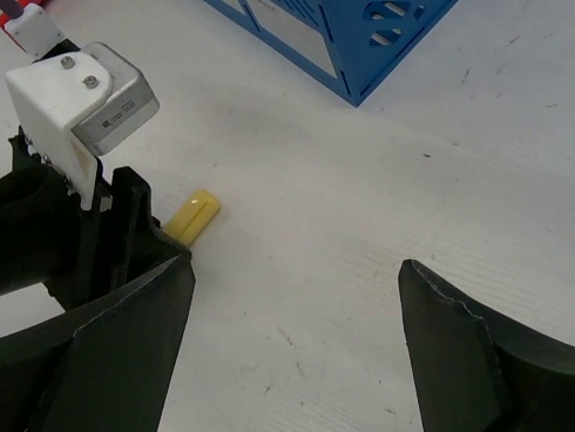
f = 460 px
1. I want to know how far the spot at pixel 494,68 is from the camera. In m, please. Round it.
0.33 m
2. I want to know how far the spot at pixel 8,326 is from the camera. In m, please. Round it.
0.39 m
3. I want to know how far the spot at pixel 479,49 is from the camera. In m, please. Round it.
0.34 m
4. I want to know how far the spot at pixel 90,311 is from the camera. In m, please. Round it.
0.10 m
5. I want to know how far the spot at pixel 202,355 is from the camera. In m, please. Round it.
0.33 m
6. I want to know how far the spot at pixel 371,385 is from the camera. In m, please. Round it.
0.29 m
